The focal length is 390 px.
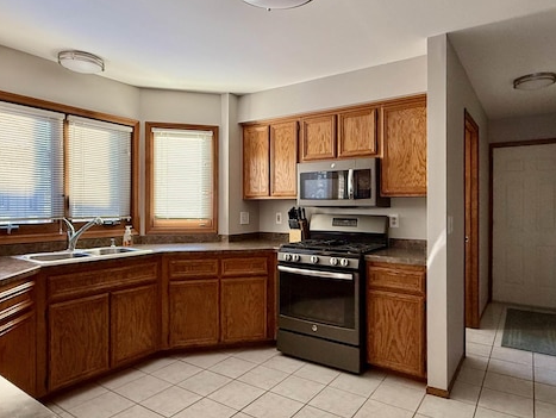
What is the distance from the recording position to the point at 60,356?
2600mm

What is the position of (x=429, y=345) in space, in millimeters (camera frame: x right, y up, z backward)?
(1028, -926, -2662)

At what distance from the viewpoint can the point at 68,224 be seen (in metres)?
3.18

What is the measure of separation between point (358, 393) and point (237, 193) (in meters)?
2.23

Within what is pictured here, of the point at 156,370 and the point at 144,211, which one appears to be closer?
the point at 156,370

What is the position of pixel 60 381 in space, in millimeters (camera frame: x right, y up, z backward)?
(-1420, -1124, -2596)

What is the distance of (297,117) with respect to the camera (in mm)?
3703

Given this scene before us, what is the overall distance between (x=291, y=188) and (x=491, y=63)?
6.47ft

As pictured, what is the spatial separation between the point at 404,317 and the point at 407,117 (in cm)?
154

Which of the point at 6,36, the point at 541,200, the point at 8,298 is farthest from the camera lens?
the point at 541,200

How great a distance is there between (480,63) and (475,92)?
2.49ft

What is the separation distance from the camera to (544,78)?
10.6ft

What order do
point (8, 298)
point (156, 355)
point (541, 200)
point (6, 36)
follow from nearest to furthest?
point (8, 298), point (6, 36), point (156, 355), point (541, 200)

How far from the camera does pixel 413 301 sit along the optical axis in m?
2.76

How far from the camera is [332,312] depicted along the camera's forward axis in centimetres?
304

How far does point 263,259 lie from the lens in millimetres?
3460

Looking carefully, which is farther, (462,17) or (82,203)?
(82,203)

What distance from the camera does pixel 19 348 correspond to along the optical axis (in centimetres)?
230

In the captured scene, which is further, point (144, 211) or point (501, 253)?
point (501, 253)

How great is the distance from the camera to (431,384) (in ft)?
8.67

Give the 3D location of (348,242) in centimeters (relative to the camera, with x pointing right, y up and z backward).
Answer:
(63, -29, -347)

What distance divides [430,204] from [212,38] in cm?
189

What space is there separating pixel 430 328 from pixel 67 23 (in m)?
3.10
